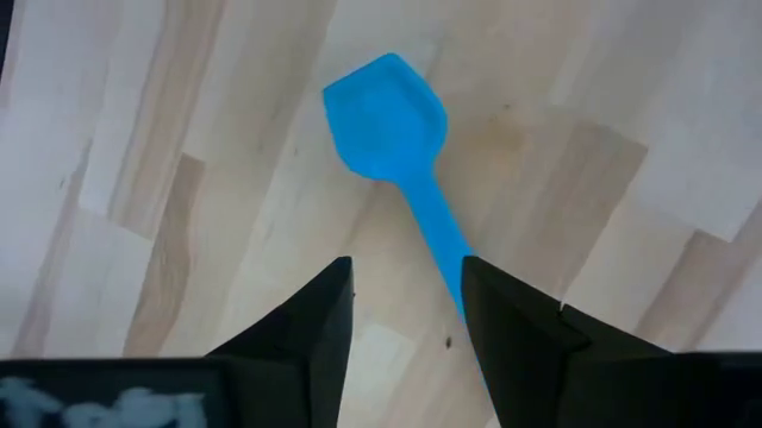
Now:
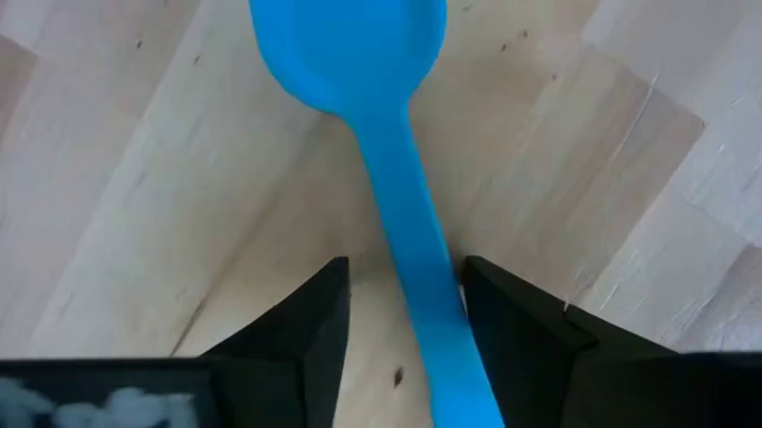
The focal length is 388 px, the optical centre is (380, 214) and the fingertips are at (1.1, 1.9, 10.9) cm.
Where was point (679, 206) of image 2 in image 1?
[637, 207]
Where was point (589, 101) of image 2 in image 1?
[559, 144]
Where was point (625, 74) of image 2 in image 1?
[583, 122]
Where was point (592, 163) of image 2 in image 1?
[566, 186]
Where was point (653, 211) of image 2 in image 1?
[617, 213]
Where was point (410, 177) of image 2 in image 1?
[440, 215]
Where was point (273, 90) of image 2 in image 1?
[343, 171]
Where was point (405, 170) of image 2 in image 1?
[437, 211]
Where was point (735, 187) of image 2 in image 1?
[681, 188]
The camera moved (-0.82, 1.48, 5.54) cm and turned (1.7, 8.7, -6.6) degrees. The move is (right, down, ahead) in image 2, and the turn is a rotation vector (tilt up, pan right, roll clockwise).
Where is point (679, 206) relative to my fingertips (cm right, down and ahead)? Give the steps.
Match in image 1: (637, 207)
Lens distortion: small
Without the rotation = (637, 207) rotated by (-1.7, -8.7, 6.6) degrees = (558, 243)
Parallax in x = 558 - 679 = -121 px
Pixels from centre = 558 - 380 = 178 px
Depth = (focal length * move right - pixels from centre * move ahead) / parallax = (388 * (-0.82) - 178 * 5.54) / (-121) = (-318.16 - 986.12) / (-121) = -1304.28 / (-121) = 10.8 cm
Right of the camera: about 8.5 cm
Down from the camera: about -0.2 cm
From the fingertips = (right, down, depth) - fingertips = (8.5, -0.2, 10.8) - (1.1, 1.9, 10.9) = (7.4, -2.1, -0.1) cm
Between the fingers? no
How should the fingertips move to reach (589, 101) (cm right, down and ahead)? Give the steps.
Match in image 1: (559, 144)
Lens distortion: small
Without the rotation = (559, 144) rotated by (-1.7, -8.7, 6.6) degrees = (497, 176)
Parallax in x = 497 - 589 = -92 px
Pixels from centre = 497 - 380 = 117 px
Depth = (focal length * move right - pixels from centre * move ahead) / parallax = (388 * (-0.82) - 117 * 5.54) / (-92) = (-318.16 - 648.18) / (-92) = -966.34 / (-92) = 10.5 cm
Right of the camera = (x - centre x) * depth / focal length = (589 - 380) * 10.5 / 388 = 5.7 cm
Down from the camera = (y - centre y) * depth / focal length = (101 - 214) * 10.5 / 388 = -3.1 cm
From the fingertips = (right, down, depth) - fingertips = (5.7, -3.1, 10.5) - (1.1, 1.9, 10.9) = (4.6, -5.0, -0.4) cm
Between the fingers? no
